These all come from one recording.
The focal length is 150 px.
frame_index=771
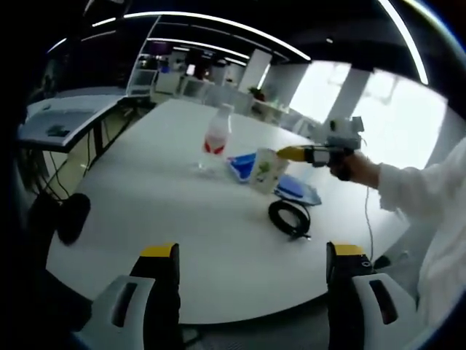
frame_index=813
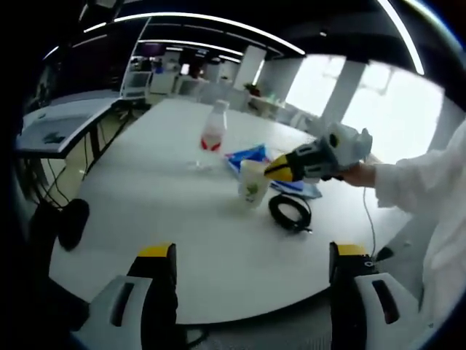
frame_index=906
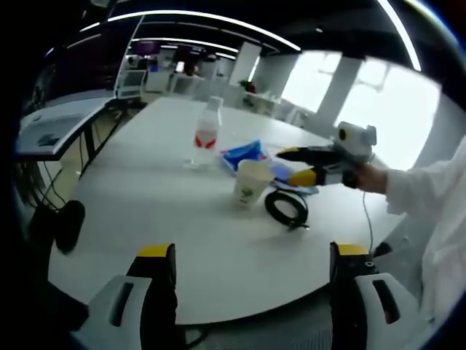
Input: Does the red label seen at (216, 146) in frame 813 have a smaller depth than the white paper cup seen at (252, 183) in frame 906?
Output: no
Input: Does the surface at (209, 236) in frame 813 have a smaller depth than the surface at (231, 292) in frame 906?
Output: no
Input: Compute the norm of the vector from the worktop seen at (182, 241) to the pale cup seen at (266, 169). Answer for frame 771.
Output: 20.5 cm
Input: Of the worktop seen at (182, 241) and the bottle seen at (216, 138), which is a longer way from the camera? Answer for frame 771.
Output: the bottle
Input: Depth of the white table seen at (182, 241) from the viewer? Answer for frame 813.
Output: 21.8 cm
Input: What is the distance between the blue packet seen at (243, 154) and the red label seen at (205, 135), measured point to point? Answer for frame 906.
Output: 14.0 cm
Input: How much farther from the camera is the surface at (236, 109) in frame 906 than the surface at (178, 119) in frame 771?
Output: 47.1 cm
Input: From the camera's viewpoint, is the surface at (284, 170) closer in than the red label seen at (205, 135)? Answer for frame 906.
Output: no
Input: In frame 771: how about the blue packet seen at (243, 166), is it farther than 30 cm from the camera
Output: yes
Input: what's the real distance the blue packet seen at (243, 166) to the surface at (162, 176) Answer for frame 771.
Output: 21.5 cm
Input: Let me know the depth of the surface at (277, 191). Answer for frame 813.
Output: 42.0 cm
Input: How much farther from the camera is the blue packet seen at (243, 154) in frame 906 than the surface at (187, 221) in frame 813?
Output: 17.7 cm
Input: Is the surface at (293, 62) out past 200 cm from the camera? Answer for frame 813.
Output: yes
